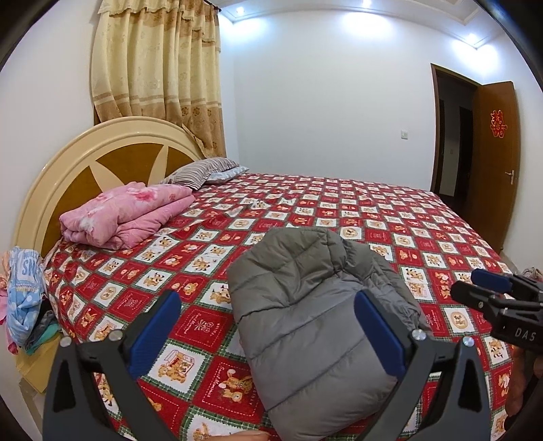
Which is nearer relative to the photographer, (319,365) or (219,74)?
(319,365)

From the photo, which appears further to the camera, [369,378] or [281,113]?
[281,113]

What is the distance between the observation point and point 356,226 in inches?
27.05

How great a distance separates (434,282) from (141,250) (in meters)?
0.856

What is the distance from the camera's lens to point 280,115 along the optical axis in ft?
7.244

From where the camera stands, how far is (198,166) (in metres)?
1.352

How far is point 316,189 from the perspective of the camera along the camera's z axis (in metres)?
1.182

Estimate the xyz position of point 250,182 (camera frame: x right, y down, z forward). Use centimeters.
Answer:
(-10.2, -32.9, 138.2)

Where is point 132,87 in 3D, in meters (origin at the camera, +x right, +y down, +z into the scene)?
(-0.884, -0.961, 0.924)

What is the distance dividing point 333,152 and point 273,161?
0.740 meters

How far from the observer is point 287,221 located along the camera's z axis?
0.764 meters

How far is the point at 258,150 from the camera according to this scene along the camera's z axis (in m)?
2.477

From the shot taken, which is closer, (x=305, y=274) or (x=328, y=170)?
(x=305, y=274)

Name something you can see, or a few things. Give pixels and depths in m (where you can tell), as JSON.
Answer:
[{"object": "striped pillow", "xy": [203, 171], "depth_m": 1.339}, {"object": "headboard", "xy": [101, 149], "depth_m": 0.831}, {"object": "big bed", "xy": [390, 217], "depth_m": 0.784}, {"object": "folded pink quilt", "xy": [129, 213], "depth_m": 0.618}, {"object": "brown door", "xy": [497, 159]}]

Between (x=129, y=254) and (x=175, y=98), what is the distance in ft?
4.360

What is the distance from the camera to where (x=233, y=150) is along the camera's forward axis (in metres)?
2.431

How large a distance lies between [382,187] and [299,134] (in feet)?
4.438

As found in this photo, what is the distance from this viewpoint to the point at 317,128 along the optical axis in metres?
2.142
